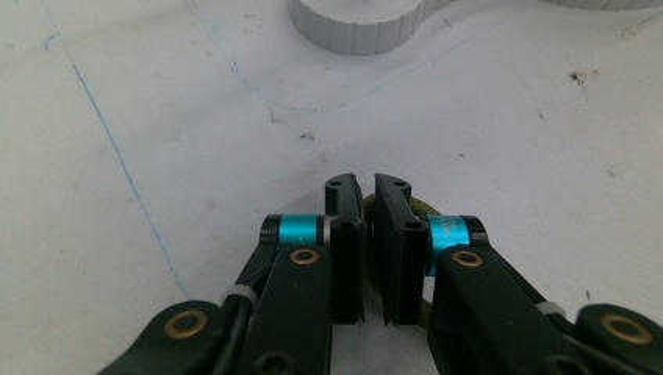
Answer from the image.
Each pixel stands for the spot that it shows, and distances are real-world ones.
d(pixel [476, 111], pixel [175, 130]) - 0.116 metres
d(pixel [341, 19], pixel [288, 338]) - 0.122 metres
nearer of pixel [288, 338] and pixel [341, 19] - pixel [288, 338]
